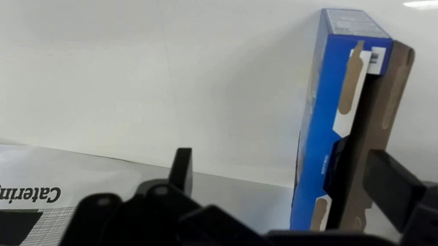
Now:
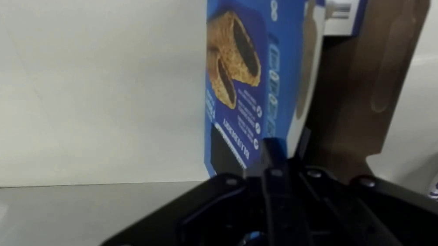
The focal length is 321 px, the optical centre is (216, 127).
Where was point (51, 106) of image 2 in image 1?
[182, 108]
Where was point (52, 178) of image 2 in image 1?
[170, 162]
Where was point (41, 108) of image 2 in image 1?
[175, 108]
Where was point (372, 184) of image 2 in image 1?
on the gripper
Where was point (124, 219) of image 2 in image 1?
[219, 201]
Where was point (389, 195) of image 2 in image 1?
on the gripper
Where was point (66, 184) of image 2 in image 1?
hidden
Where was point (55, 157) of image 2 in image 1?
[176, 146]
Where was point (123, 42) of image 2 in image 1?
[243, 68]
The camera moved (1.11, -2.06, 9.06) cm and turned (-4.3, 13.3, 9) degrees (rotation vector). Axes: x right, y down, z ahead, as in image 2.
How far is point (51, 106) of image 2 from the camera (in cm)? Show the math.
Match in image 1: (182, 108)
Lens distortion: small
Without the rotation = (182, 108) rotated by (4.3, -13.3, -9) degrees = (98, 94)
Parallax in x = 98 − 51 = 47 px
Pixels from centre = 98 − 216 = -118 px
Depth = (focal length × move right − pixels from centre × move ahead) ÷ parallax = (321 × 1.11 − (-118) × 9.06) ÷ 47 = (356.31 − (-1069.08)) ÷ 47 = 1425.39 ÷ 47 = 30.3 cm
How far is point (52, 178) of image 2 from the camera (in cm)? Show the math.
Match in image 1: (170, 162)
Lens distortion: small
Without the rotation = (170, 162) rotated by (4.3, -13.3, -9) degrees = (95, 152)
Parallax in x = 95 − 52 = 43 px
Pixels from centre = 95 − 216 = -121 px
Depth = (focal length × move right − pixels from centre × move ahead) ÷ parallax = (321 × 1.11 − (-121) × 9.06) ÷ 43 = (356.31 − (-1096.26)) ÷ 43 = 1452.57 ÷ 43 = 33.8 cm
